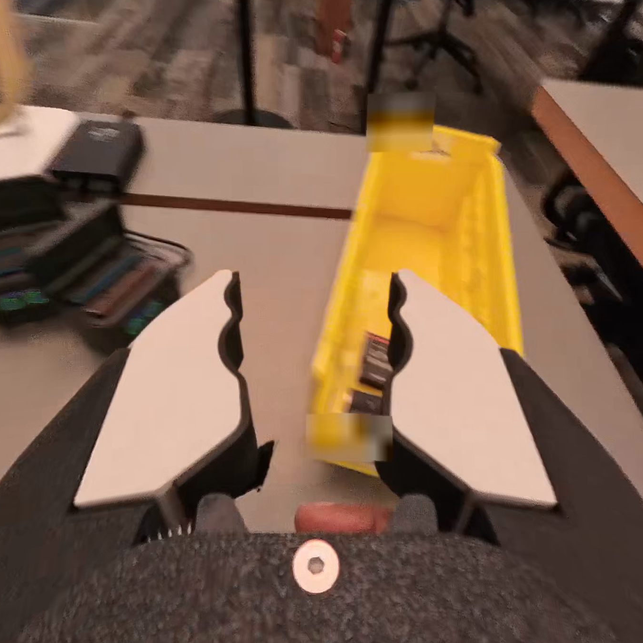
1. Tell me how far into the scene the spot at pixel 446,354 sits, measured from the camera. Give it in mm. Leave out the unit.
91
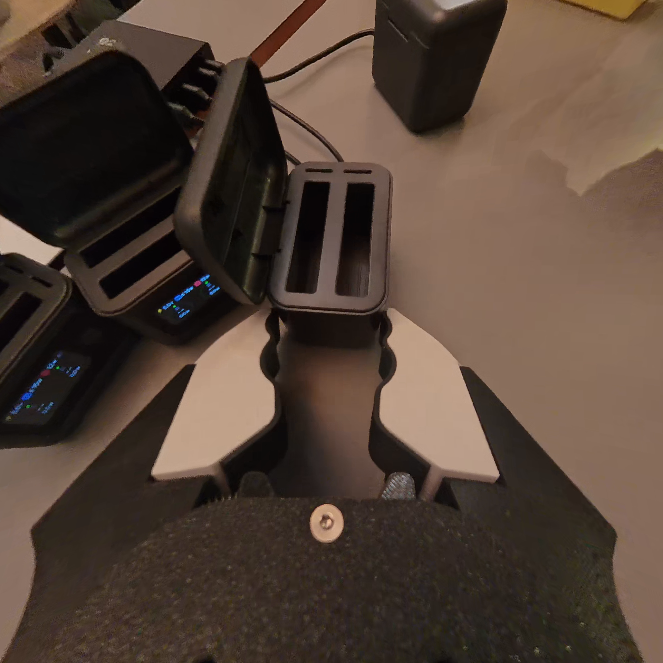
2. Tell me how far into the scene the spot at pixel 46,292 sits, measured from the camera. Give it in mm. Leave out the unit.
114
